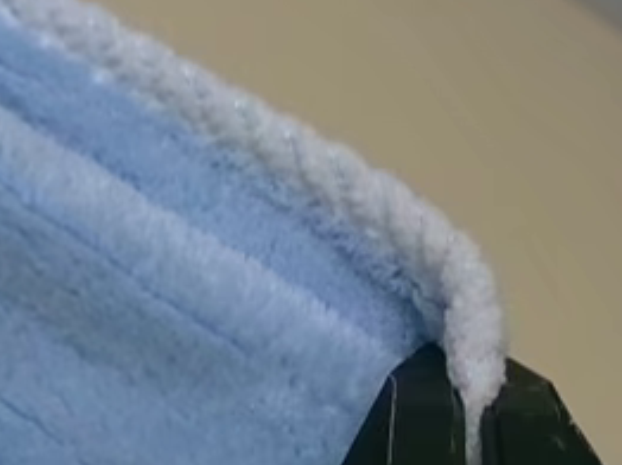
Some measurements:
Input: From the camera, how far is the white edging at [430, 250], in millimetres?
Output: 122 mm
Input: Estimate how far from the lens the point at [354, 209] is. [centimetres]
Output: 12.8 cm
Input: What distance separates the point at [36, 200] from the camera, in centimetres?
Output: 14.1 cm
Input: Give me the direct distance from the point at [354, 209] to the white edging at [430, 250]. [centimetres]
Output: 1.2 cm
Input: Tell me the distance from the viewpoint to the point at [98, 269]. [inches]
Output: 5.5 in
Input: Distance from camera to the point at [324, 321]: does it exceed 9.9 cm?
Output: yep
